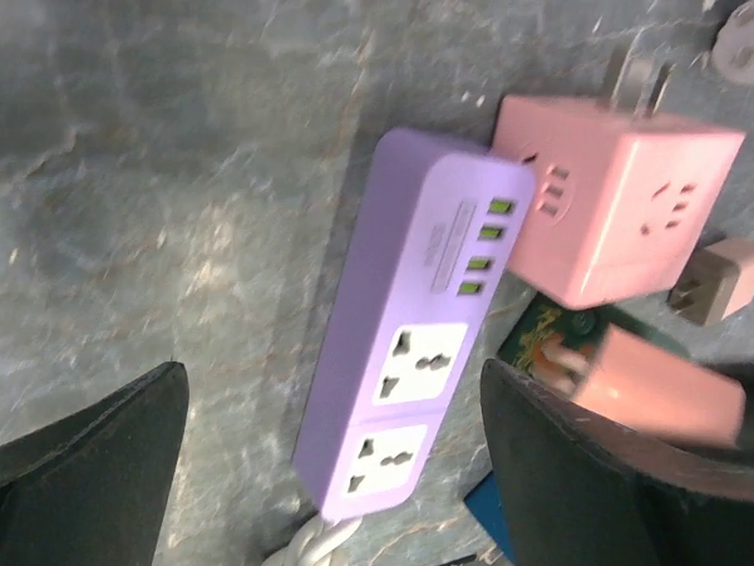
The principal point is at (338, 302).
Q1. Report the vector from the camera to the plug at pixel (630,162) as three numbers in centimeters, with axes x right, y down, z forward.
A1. 8.5, -4.1, 15.8

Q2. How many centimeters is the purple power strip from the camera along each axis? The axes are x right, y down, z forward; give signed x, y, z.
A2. 3.5, -3.4, 17.1

